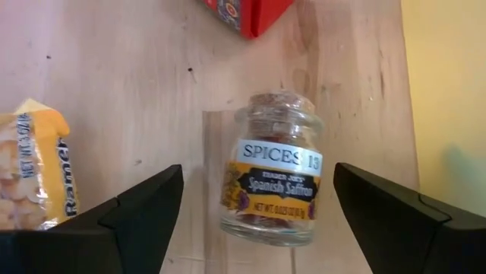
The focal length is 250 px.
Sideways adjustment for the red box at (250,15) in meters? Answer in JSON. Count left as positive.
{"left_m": 0.006}

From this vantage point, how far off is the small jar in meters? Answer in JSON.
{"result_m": 0.091}

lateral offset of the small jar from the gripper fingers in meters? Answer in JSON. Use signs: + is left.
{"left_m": -0.002}

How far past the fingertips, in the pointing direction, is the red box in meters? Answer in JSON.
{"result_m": 0.031}

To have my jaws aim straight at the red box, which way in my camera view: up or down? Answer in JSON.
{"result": "up"}

